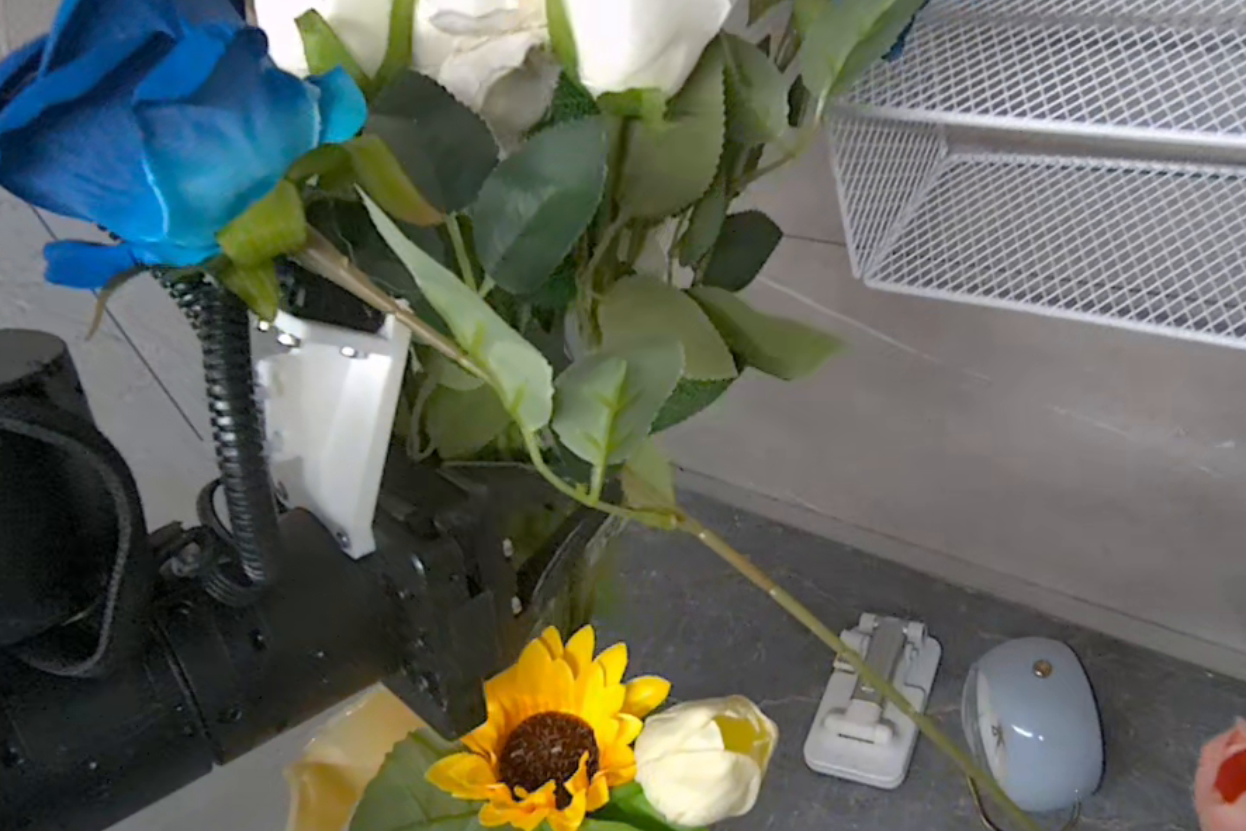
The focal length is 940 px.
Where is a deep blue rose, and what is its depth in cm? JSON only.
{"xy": [149, 106], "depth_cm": 16.9}
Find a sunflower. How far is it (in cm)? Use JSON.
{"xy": [551, 733], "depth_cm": 32.1}
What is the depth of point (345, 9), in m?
0.21
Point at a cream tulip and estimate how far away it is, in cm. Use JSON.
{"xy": [701, 759], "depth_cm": 26.8}
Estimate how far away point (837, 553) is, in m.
0.72
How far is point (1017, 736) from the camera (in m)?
0.49
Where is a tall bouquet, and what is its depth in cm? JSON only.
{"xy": [573, 165], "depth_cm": 21.6}
